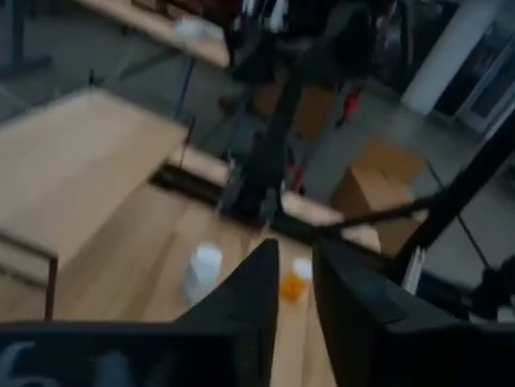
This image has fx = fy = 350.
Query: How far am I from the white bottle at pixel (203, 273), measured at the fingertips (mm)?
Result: 423 mm.
